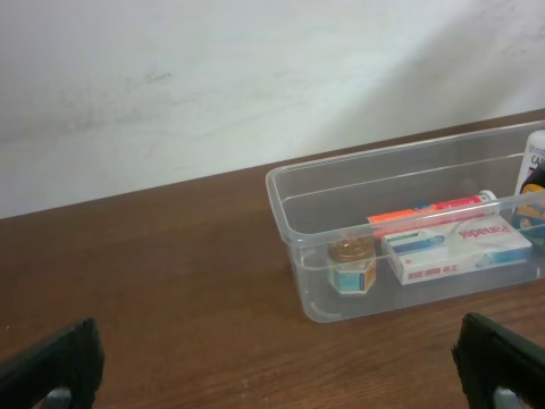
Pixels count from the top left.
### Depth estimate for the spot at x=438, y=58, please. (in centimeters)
~61.5 cm.

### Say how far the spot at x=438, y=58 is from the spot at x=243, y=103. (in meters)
~0.341 m.

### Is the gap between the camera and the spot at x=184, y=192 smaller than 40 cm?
Nope.

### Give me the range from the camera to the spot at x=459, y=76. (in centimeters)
~63.5 cm.

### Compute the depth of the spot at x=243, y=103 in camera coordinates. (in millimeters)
~594 mm.

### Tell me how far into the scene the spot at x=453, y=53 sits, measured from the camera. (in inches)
~24.2 in.

